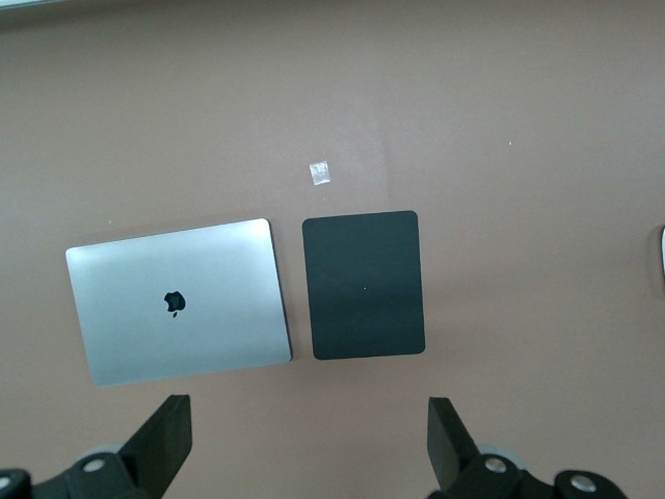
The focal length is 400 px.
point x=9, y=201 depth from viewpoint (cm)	59.0
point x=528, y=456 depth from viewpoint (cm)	59.4
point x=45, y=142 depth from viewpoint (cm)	57.9
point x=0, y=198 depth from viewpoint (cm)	59.0
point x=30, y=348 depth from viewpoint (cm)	61.2
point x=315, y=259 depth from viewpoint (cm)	57.7
